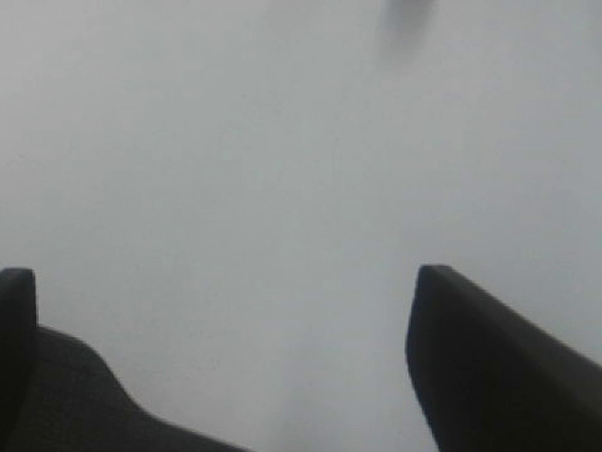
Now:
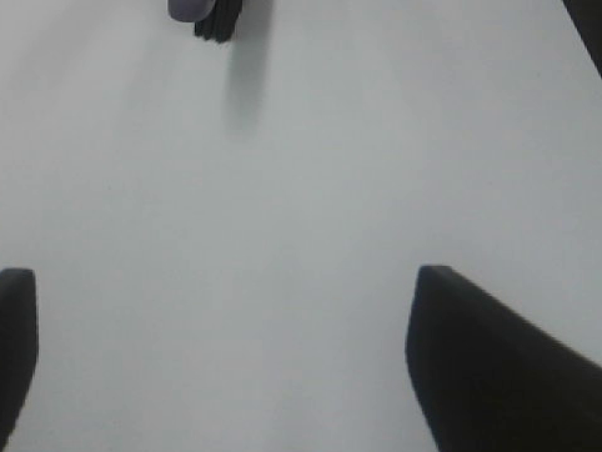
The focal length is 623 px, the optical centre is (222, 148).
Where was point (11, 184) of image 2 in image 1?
[146, 76]
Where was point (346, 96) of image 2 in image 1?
[527, 36]
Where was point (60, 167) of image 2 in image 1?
[197, 67]
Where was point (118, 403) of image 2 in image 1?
[226, 324]
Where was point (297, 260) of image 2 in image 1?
[437, 215]
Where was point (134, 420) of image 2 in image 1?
[240, 344]
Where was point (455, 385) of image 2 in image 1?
on the gripper
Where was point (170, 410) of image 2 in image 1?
[277, 343]
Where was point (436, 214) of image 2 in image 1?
out of view
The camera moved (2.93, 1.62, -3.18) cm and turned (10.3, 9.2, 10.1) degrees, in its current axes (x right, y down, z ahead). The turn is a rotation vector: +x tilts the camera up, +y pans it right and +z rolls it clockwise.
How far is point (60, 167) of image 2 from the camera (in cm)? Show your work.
In image 1: (197, 67)
Lens distortion: small
With the camera's turn undone = (197, 67) rotated by (-10.3, -9.2, -10.1) degrees = (92, 193)
Parallax in x = 92 - 60 = 32 px
Pixels from centre = 92 - 222 = -130 px
Depth = (focal length * move right - pixels from centre * move ahead) / parallax = (623 * 2.93 - (-130) * (-3.18)) / 32 = (1825.39 - 413.4) / 32 = 1411.99 / 32 = 44.1 cm
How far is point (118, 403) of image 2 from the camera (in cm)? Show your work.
In image 1: (226, 324)
Lens distortion: small
With the camera's turn undone = (226, 324) rotated by (-10.3, -9.2, -10.1) degrees = (166, 460)
Parallax in y = 460 - 403 = 57 px
Pixels from centre = 460 - 148 = 312 px
Depth = (focal length * move down - pixels from centre * move ahead) / parallax = (623 * 1.62 - 312 * (-3.18)) / 57 = (1009.26 - (-992.16)) / 57 = 2001.42 / 57 = 35.1 cm
